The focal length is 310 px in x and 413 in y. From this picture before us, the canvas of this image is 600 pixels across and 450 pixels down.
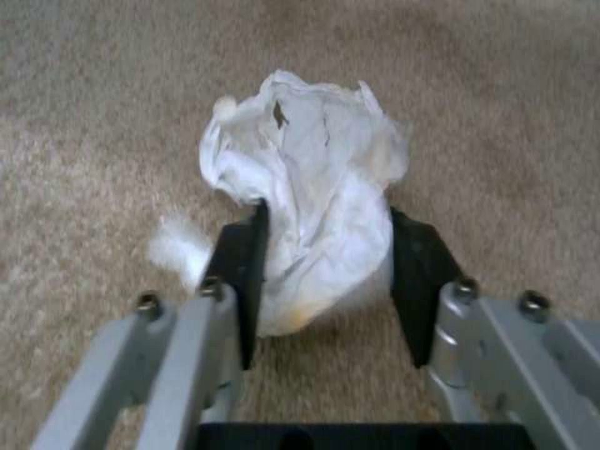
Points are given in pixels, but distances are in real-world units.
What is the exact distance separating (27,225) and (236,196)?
0.335 ft

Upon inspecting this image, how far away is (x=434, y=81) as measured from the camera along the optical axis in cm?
17.0

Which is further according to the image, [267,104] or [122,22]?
[122,22]

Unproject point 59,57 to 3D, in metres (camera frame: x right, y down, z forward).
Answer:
(-0.147, -0.076, 0.183)

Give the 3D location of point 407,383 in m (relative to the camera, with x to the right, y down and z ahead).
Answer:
(0.039, 0.044, 0.113)

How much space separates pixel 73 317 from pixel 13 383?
24 mm

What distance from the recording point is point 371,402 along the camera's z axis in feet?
0.363

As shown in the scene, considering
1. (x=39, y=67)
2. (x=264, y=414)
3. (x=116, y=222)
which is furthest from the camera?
(x=39, y=67)

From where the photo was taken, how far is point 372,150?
0.123 m

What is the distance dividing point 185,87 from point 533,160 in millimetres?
185

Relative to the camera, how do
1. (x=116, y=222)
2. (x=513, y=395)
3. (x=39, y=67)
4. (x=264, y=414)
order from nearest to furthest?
(x=513, y=395) → (x=264, y=414) → (x=116, y=222) → (x=39, y=67)

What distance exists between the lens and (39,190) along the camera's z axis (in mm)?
148

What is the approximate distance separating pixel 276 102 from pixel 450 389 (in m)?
0.102

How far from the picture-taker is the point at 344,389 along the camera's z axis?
112 mm

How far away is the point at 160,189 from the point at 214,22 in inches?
3.75

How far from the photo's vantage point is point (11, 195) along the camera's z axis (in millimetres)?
147

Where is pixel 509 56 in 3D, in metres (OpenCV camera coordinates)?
(0.121, -0.073, 0.176)

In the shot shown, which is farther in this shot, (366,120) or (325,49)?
(325,49)

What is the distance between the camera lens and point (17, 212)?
144mm

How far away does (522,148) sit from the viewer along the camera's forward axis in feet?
0.497

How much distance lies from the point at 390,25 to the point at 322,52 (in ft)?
0.153

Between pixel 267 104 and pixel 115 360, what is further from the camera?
pixel 267 104

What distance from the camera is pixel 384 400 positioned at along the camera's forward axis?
4.36 inches
